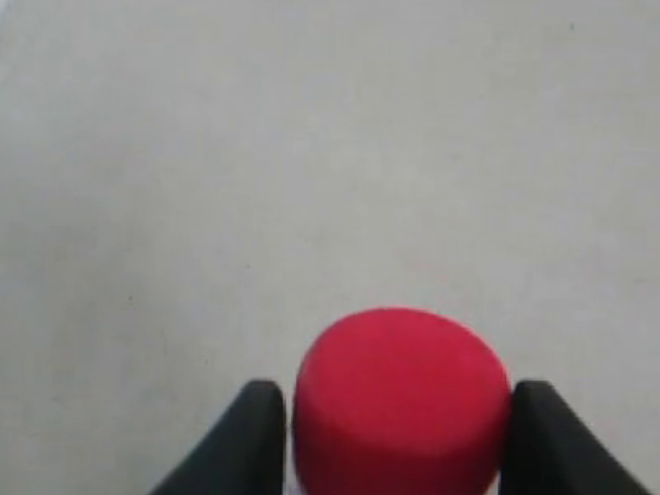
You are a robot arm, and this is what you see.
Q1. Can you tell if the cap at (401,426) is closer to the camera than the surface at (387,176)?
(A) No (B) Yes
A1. (B) Yes

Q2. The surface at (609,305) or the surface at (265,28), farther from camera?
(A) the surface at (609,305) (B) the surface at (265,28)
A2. (B) the surface at (265,28)

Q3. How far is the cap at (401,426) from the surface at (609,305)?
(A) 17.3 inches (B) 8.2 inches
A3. (B) 8.2 inches

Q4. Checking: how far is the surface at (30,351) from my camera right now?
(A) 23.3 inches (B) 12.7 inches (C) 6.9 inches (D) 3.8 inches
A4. (A) 23.3 inches

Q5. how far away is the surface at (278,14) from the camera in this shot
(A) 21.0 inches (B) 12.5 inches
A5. (A) 21.0 inches

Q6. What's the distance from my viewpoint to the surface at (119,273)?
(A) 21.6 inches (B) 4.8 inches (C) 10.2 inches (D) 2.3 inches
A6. (A) 21.6 inches

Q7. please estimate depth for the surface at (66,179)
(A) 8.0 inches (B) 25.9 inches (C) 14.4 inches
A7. (B) 25.9 inches

